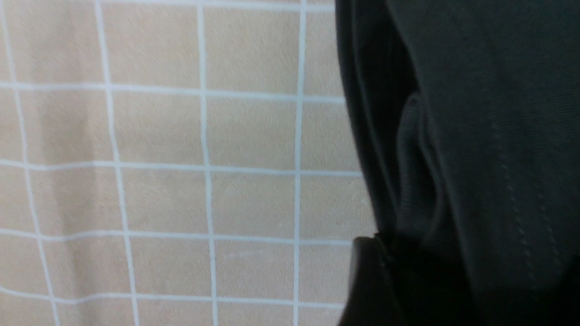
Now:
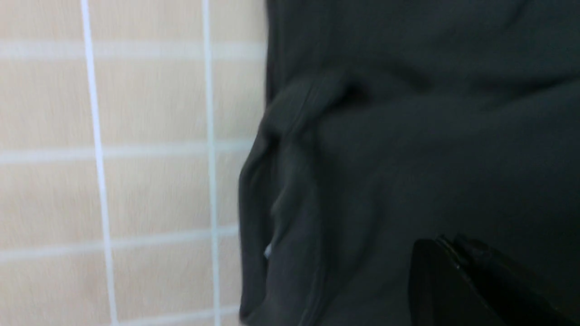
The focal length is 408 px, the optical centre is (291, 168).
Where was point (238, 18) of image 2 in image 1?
out of view
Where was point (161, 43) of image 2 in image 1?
out of view
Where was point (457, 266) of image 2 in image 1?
on the gripper
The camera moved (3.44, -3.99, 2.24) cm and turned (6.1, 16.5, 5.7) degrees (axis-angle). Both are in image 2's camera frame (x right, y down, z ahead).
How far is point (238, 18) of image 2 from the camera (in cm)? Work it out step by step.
Match in image 1: out of view, so can't triangulate
Depth by eye: about 17.3 cm
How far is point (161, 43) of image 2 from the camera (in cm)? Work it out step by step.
Match in image 1: out of view, so can't triangulate
Depth by eye: about 16.7 cm
